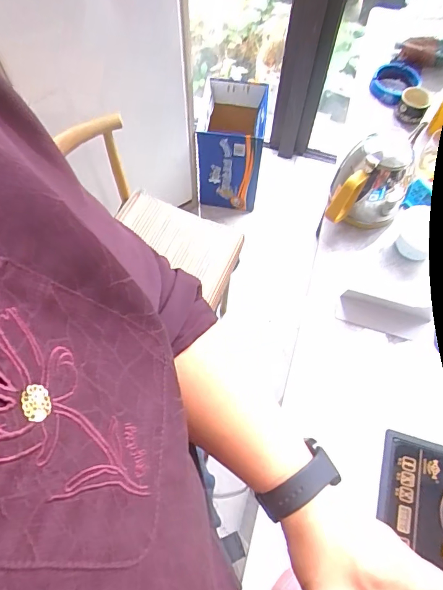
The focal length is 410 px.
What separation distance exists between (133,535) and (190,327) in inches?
6.81

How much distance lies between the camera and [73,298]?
6.47 inches

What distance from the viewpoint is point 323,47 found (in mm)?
1467

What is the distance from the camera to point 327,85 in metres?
1.652

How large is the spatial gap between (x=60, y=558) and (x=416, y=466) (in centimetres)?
57.7

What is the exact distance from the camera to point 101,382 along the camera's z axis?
16.7 cm

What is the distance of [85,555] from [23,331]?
0.259ft

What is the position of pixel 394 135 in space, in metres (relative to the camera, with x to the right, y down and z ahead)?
(0.288, -0.266, 0.683)

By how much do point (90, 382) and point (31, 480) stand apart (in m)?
0.041

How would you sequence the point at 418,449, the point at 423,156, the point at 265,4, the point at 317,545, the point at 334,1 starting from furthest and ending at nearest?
the point at 265,4
the point at 334,1
the point at 423,156
the point at 418,449
the point at 317,545

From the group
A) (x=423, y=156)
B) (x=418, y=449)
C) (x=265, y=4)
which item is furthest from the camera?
(x=265, y=4)

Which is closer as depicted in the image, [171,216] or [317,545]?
[317,545]

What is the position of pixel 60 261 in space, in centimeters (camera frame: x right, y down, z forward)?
(-6.2, -1.3, 15.8)

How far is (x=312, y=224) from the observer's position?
1.972 metres

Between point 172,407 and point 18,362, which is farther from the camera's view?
point 172,407

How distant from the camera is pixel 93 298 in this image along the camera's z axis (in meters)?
0.170

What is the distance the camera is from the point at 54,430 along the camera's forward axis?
0.463 feet

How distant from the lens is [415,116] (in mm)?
878

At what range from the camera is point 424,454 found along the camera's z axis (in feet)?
1.924

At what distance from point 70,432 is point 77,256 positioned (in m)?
0.066

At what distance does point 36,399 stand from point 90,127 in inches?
35.50

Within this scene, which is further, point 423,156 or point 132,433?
point 423,156

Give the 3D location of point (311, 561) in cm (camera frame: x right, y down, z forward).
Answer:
(6.1, 18.1, 27.8)
